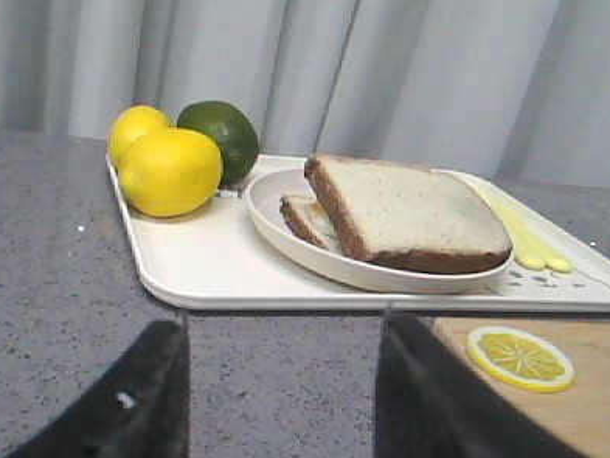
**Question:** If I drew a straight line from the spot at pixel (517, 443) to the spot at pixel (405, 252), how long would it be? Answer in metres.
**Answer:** Roughly 0.419m.

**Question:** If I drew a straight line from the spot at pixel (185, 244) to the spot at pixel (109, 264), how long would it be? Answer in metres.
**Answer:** Roughly 0.063m.

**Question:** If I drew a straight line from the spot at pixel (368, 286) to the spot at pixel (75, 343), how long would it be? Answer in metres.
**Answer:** Roughly 0.191m.

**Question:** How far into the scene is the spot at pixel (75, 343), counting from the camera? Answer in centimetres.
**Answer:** Roughly 39.1cm.

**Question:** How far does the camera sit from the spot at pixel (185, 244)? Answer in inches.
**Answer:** Roughly 20.7in.

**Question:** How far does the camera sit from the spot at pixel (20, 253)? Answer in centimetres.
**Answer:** Roughly 46.7cm.

